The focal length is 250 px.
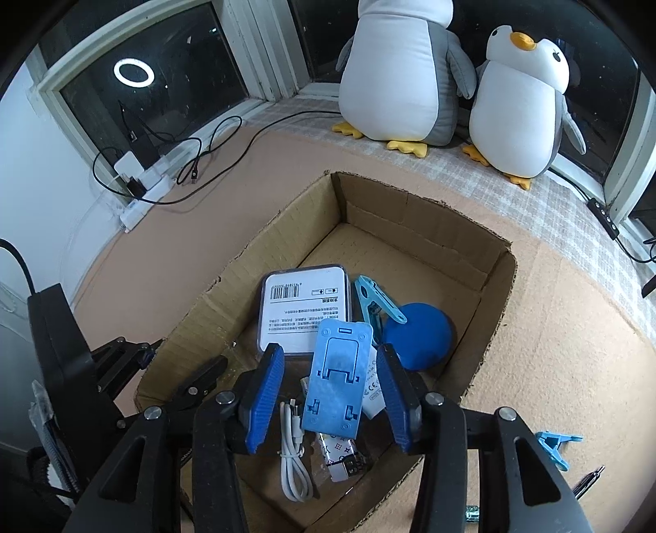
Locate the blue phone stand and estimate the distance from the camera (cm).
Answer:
(338,381), 15.2 cm

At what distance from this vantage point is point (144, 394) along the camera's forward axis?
14.7 cm

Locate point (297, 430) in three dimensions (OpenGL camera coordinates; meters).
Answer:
(-0.021, -0.096, -0.146)

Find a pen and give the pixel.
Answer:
[588,484]

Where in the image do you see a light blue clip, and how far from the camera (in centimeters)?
(374, 305), 18.6 centimeters

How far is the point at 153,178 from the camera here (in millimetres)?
349

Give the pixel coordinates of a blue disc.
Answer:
(417, 338)

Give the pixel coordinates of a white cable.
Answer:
(293, 463)

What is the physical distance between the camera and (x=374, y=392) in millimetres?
149

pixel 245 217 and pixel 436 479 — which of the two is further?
pixel 245 217

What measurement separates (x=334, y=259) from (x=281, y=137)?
0.936 ft

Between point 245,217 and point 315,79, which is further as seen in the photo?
point 315,79

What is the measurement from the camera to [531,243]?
20.2cm

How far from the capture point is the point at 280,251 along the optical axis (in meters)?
0.208

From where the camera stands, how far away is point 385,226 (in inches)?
8.59

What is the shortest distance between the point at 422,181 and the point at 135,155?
0.478 meters

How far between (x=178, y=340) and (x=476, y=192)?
33.6 cm

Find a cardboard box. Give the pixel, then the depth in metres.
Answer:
(430, 212), 0.173 metres

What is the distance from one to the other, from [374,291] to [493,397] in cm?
12.9

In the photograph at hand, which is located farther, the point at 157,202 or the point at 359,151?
the point at 157,202

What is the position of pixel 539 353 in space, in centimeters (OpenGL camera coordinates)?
(18.0, -5.9, -15.5)

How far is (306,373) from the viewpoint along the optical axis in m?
0.188

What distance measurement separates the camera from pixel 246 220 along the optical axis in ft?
0.944
